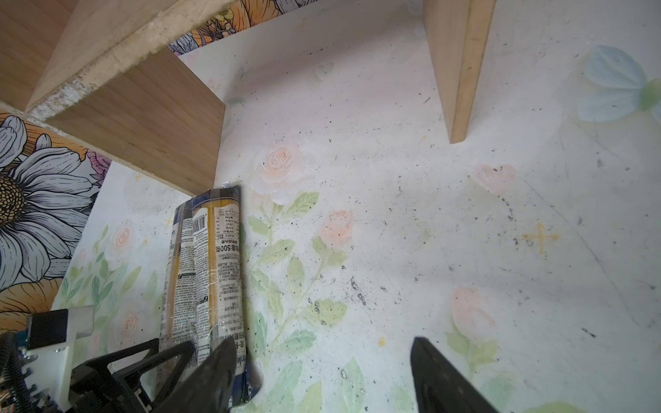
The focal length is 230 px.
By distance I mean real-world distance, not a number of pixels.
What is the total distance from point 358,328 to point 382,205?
132 mm

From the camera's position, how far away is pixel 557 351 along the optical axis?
0.185 metres

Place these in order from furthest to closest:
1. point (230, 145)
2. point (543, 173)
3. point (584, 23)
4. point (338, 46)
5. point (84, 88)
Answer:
point (230, 145) → point (338, 46) → point (584, 23) → point (543, 173) → point (84, 88)

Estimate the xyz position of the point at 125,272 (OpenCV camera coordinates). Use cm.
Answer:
(-37.8, 9.4, 44.0)

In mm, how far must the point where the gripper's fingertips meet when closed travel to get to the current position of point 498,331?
194

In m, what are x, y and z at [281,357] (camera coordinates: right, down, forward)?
(-0.051, 0.153, 0.274)

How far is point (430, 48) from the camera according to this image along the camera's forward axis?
11.79 inches

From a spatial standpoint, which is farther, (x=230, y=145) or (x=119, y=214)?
(x=119, y=214)

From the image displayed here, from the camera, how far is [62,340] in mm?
231

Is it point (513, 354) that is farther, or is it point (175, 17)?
point (513, 354)

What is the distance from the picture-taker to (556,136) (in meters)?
0.227

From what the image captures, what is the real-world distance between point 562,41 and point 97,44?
438 mm

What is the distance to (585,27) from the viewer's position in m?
0.244

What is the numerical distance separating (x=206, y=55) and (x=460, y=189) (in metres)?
0.629

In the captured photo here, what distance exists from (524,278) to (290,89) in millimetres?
403

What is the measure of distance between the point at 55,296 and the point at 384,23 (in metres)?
0.894

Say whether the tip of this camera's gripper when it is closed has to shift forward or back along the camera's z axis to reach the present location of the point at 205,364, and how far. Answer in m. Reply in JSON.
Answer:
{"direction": "back", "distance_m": 0.018}

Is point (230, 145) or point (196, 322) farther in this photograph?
point (230, 145)

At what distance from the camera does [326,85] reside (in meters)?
0.371

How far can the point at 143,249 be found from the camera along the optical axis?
1.438ft

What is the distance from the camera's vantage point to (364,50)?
0.360 metres

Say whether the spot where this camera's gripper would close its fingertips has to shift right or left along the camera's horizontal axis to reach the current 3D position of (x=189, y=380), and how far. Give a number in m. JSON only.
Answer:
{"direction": "left", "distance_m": 0.040}

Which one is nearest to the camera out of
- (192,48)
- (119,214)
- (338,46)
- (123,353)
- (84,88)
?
(84,88)

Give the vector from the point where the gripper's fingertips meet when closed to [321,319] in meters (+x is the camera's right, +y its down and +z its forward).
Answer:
(-0.002, 0.059, 0.173)

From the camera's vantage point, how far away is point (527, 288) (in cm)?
20.4

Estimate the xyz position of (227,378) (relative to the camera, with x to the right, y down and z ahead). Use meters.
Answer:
(-0.035, 0.054, 0.084)

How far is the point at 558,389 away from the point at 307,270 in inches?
9.51
